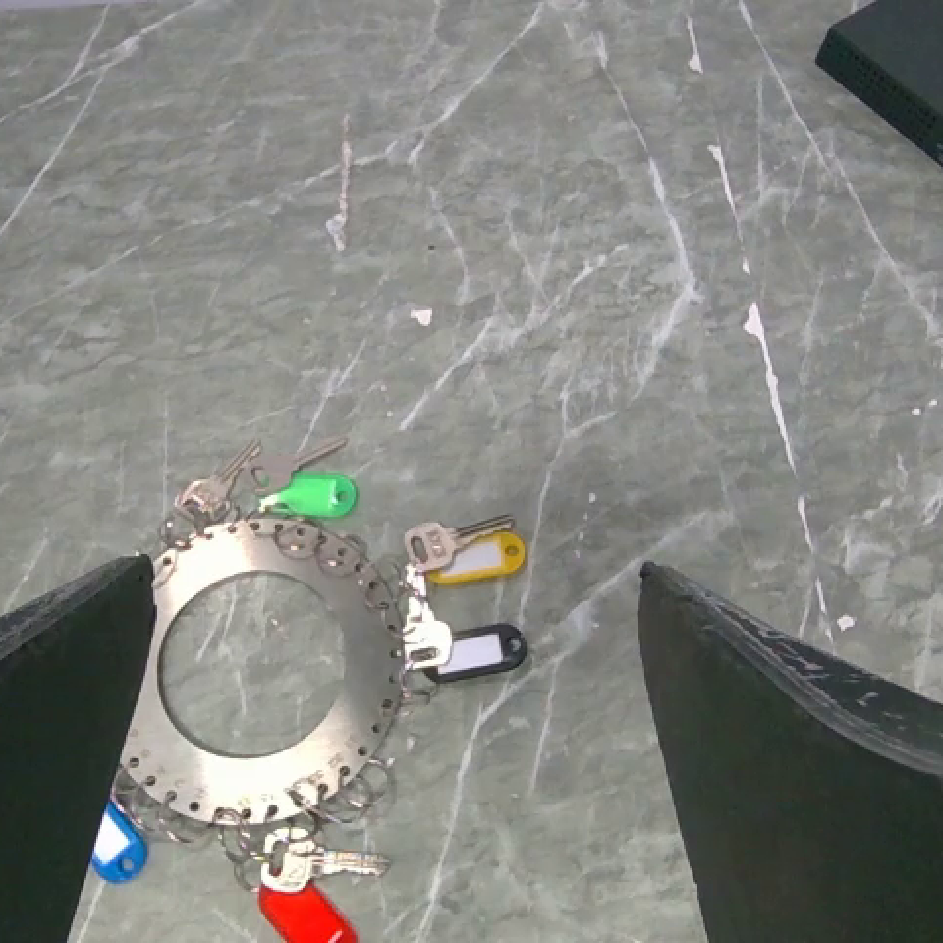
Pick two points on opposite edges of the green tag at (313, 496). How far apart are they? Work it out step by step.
Physical span ≈ 4.4 cm
Edge pixels: (268, 496), (356, 496)
Span in the image = 356 - 268 = 88 px
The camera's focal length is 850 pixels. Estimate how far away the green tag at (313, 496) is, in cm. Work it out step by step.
Distance = focal length · physical span / span in the image = 850 · 4.4 / 88 = 42.5 cm
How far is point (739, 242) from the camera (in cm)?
47.5
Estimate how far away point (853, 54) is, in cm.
49.8
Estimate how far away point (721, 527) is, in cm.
40.8
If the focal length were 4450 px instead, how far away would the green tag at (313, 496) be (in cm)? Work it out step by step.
Distance = focal length · physical span / span in the image = 4450 · 4.4 / 88 = 222.5 cm
